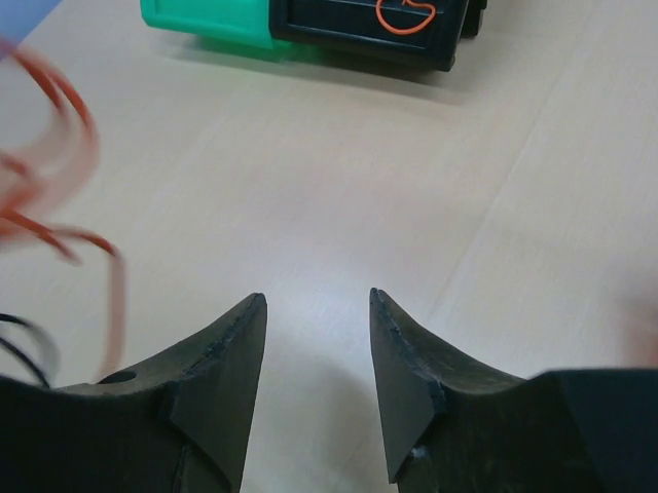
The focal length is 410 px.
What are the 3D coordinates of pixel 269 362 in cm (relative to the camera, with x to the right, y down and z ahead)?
(-3.1, 5.7, 20.4)

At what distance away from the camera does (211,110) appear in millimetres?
296

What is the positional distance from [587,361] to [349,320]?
0.10 metres

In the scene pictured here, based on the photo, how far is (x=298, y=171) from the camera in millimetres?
250

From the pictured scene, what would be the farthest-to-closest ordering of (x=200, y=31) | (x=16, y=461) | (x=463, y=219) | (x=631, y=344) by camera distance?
(x=200, y=31)
(x=463, y=219)
(x=631, y=344)
(x=16, y=461)

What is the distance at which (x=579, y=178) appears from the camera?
0.20 meters

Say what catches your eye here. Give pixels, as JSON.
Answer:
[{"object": "orange strands", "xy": [82, 123]}]

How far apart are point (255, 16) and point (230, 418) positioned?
25.3cm

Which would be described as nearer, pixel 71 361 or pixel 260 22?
pixel 71 361

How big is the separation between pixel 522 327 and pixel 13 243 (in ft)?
1.11

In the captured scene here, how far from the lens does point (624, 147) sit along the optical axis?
20.2 cm

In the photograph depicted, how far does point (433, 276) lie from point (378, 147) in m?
0.09

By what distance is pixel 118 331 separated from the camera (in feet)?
0.78

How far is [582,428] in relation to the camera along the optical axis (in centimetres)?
3.1

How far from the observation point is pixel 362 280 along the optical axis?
209 millimetres

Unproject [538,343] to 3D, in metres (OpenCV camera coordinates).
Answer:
(0.090, 0.041, 0.176)

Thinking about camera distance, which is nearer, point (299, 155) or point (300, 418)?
point (300, 418)

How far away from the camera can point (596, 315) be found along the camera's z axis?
0.571 ft
